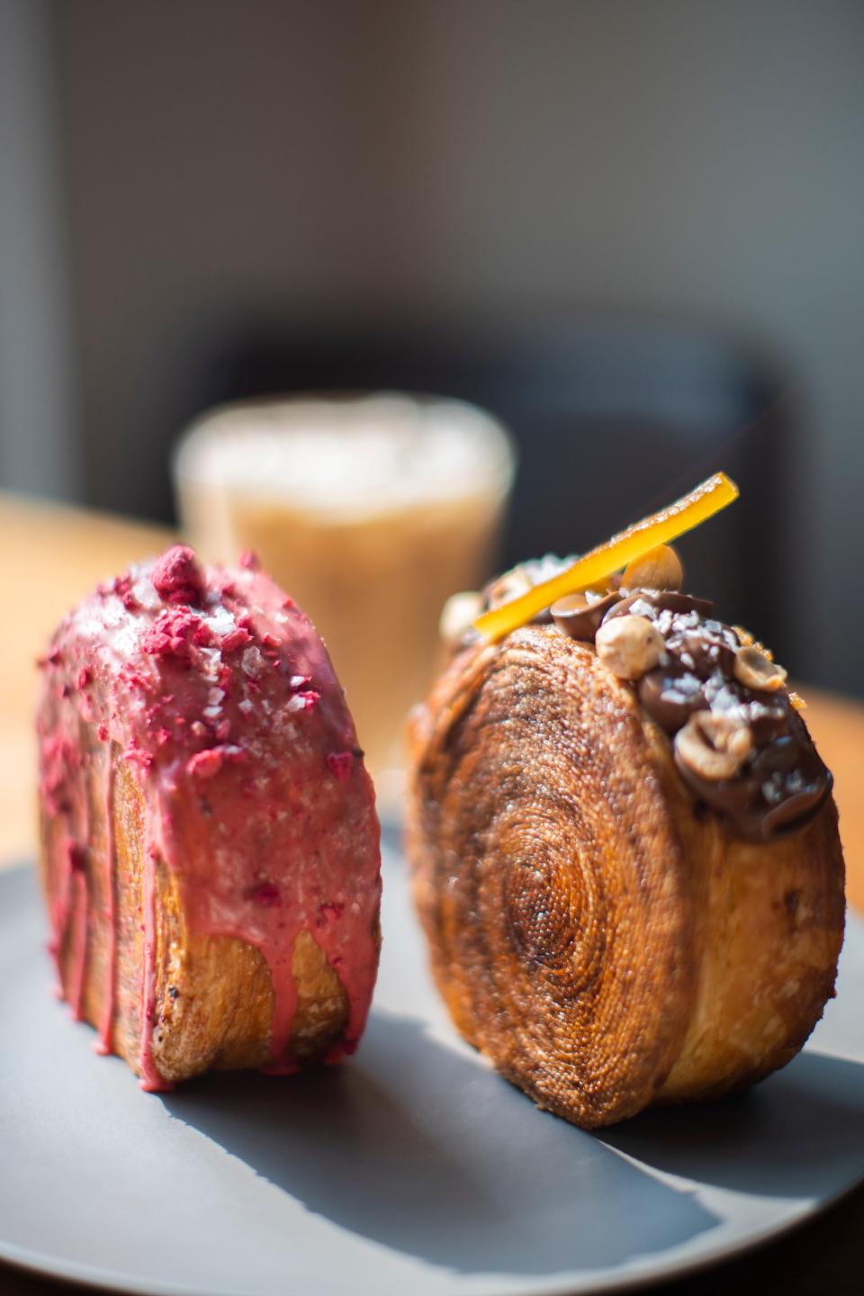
**What depth does the camera see the pink glazed pastry @ (205,826) at in centimetres?**
36.6 cm

**How far does the camera sit from the glass rim @ (333,398) in centimetres?**
65.2 cm

**the pastry @ (621,836) vs the glass of coffee @ (356,526), which is further away**
the glass of coffee

**Estimate depth: the surface at (699,687). Use centimetres.**
36.2 cm

